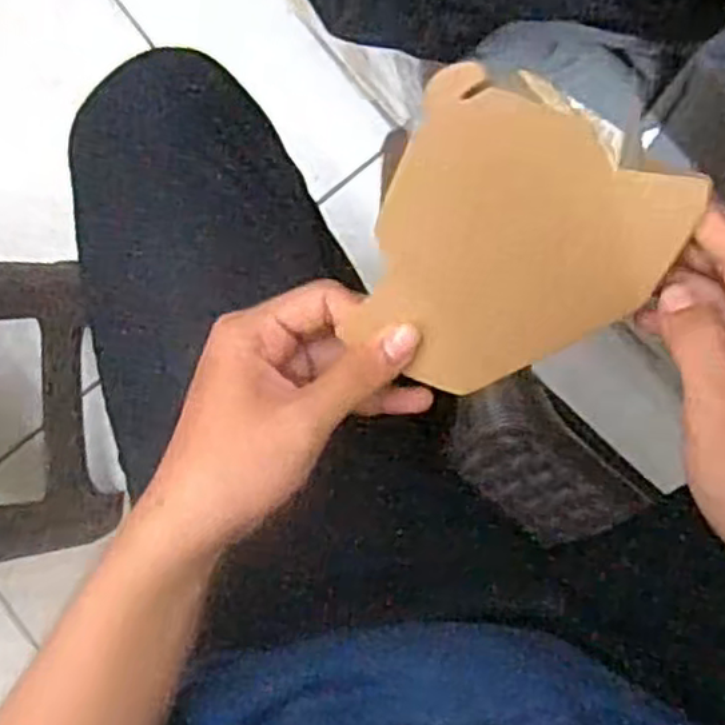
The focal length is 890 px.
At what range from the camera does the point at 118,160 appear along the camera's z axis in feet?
1.868

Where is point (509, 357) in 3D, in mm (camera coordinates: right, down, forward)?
(64, -2, 391)

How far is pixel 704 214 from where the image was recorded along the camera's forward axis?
0.361 meters

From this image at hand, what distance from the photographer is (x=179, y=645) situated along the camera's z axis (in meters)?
0.382

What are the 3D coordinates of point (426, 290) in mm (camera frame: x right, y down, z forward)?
(27, -30, 371)

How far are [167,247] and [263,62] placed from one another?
2.231 ft

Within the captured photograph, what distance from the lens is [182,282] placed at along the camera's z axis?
585 mm

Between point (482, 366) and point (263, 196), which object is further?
point (263, 196)

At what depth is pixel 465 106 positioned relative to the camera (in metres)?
0.339

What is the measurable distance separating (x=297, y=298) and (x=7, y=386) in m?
0.885

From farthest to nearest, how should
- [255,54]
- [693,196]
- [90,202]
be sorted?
1. [255,54]
2. [90,202]
3. [693,196]

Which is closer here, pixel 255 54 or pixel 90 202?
pixel 90 202

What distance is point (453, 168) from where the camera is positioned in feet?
1.148

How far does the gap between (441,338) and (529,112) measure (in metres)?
0.098

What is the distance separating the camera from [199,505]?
0.366 metres

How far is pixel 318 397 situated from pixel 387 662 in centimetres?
14.5

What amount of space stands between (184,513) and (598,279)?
200 mm

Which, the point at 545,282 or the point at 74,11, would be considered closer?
the point at 545,282

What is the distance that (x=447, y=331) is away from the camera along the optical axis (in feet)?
1.247

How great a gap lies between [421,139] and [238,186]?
27.3cm

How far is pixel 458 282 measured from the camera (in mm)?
372

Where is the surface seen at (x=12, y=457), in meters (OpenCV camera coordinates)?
(-0.465, 0.126, 1.172)

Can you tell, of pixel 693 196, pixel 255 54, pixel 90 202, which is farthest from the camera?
pixel 255 54
